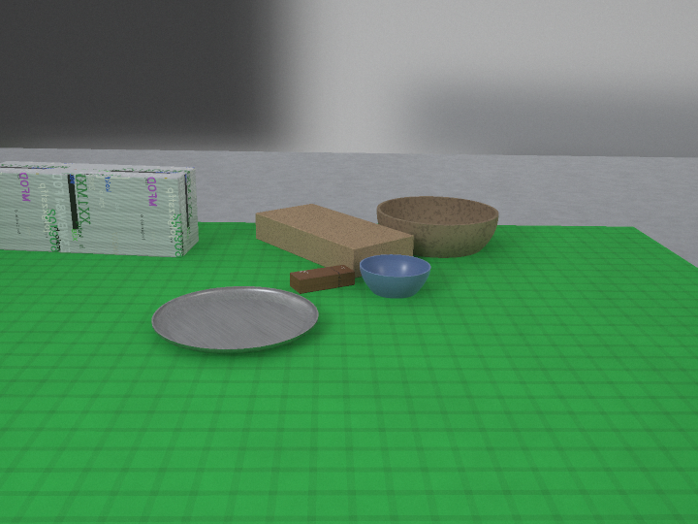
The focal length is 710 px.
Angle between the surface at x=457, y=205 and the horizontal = 84°
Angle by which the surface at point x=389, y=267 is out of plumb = 25°
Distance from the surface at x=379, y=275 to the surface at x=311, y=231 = 14cm
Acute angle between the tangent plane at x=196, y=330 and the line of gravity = 90°
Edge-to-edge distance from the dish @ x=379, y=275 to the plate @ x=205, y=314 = 7cm
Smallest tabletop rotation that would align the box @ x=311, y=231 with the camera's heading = 40°
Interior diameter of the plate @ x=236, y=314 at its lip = 14cm
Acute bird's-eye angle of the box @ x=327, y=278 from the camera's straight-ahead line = 62°
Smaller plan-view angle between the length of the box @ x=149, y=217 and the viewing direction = 86°
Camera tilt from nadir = 72°
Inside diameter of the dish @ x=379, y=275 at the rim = 7cm
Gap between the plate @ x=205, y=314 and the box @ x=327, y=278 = 2cm
